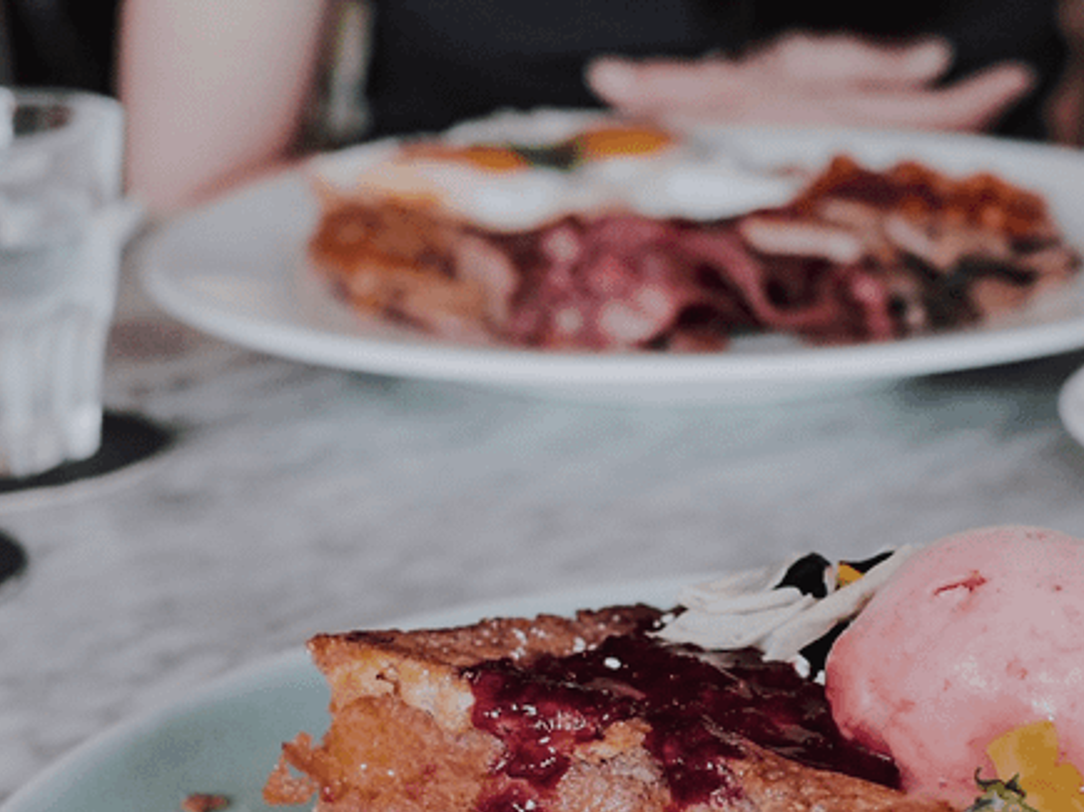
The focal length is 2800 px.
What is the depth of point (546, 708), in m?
0.429
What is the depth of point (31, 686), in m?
0.536
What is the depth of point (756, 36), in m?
1.018
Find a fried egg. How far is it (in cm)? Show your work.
Pixel: (556, 173)
Endpoints: (312, 168), (806, 178)
Size in pixels = √((806 − 312)² + (178 − 168)²) = 494 px
Physical size ≈ 13.6 cm
Depth = focal length × physical size ÷ size in pixels = 2800 × 13.6 ÷ 494 = 77.1 cm
